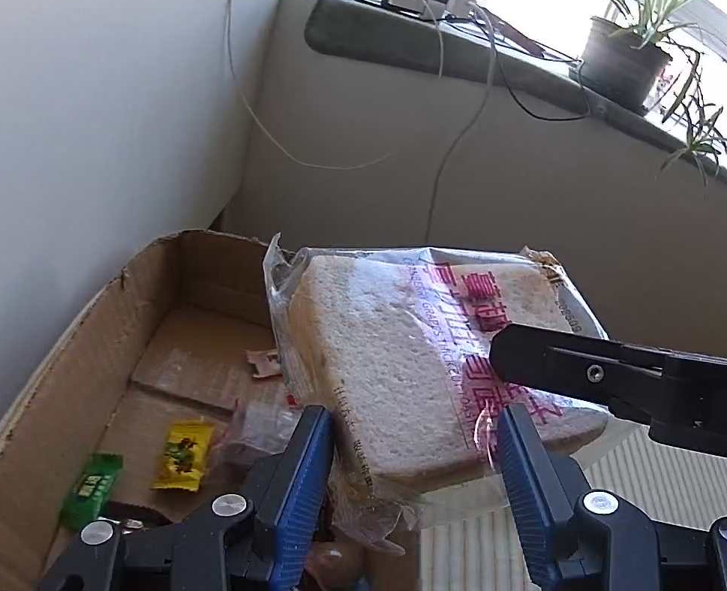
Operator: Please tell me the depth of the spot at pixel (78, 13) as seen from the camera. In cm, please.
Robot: 19.7
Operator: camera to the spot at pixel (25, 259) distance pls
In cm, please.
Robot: 23.5
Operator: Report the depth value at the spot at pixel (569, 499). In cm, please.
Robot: 7.6
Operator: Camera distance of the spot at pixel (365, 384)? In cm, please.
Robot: 12.8
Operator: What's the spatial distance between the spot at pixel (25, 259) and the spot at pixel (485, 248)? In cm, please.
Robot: 63.1
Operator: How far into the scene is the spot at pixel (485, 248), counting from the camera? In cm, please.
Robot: 71.3
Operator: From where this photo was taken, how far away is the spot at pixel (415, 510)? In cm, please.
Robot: 11.7
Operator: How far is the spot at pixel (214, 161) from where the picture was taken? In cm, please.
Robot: 55.6
